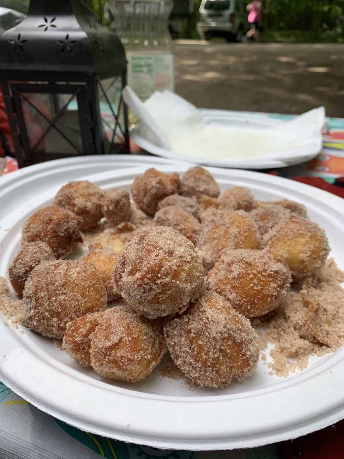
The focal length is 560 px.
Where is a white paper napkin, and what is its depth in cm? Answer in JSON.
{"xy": [221, 138], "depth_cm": 70.5}
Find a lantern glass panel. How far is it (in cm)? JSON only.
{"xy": [111, 112], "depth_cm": 64.6}
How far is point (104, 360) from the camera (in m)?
0.375
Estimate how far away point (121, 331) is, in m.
0.384
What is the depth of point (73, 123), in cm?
61.1
